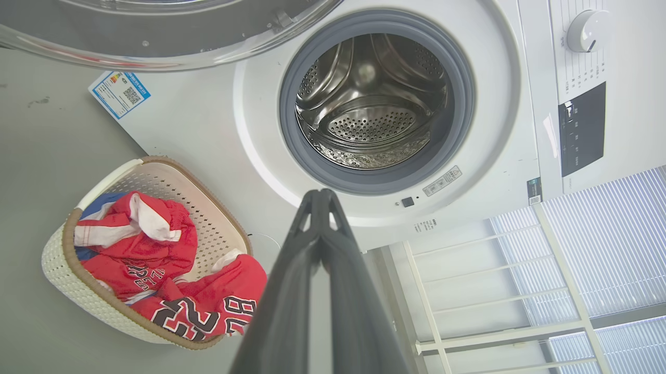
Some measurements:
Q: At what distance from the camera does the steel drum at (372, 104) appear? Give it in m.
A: 0.824 meters
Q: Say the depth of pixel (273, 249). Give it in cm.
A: 66.2 centimeters
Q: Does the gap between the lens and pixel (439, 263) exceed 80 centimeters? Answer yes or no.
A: Yes
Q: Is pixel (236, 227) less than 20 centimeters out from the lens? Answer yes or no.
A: No
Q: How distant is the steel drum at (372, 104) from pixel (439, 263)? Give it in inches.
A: 63.6 inches
